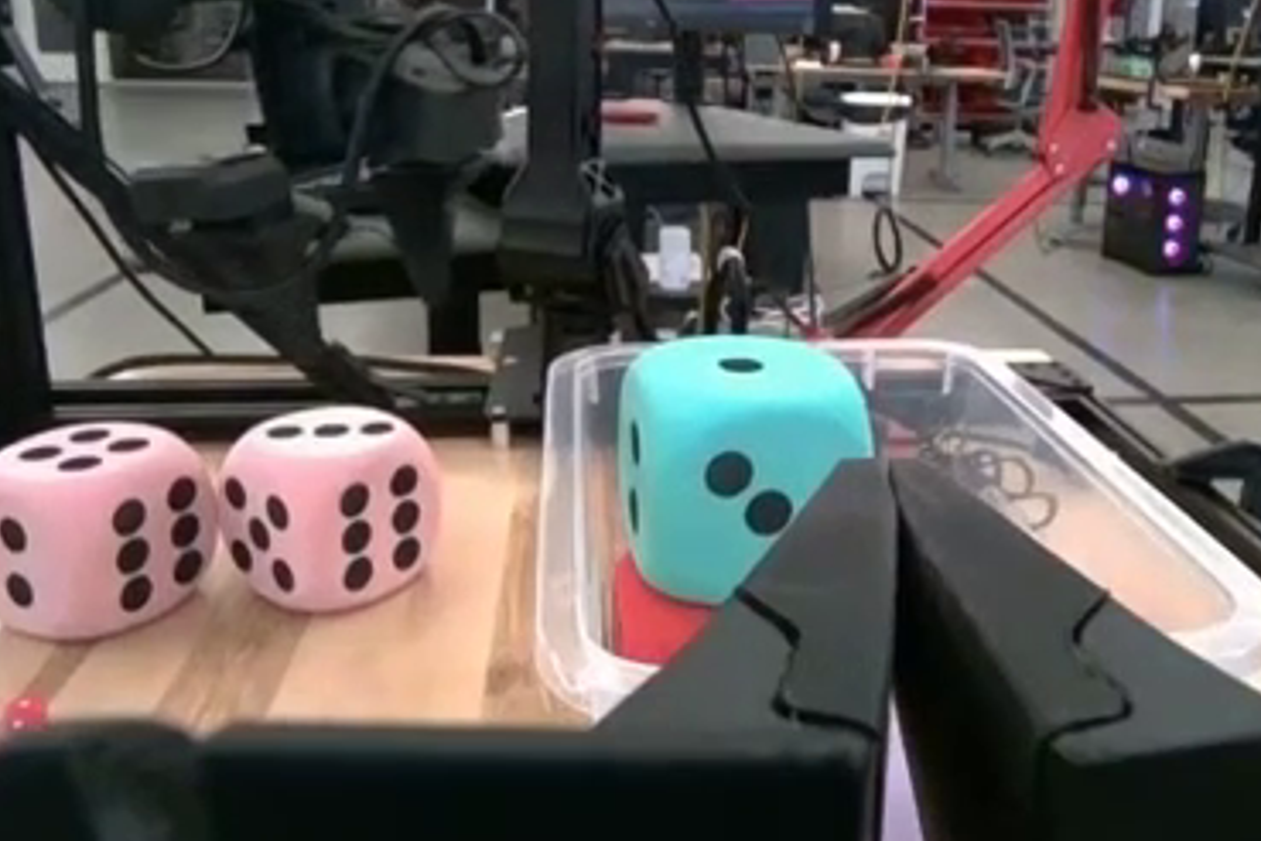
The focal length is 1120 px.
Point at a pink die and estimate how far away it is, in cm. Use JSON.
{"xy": [90, 497], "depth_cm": 48.7}
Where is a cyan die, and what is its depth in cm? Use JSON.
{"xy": [746, 411], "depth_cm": 37.9}
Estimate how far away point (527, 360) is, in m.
0.816
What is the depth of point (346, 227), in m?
0.480
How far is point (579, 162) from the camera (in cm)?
71.5
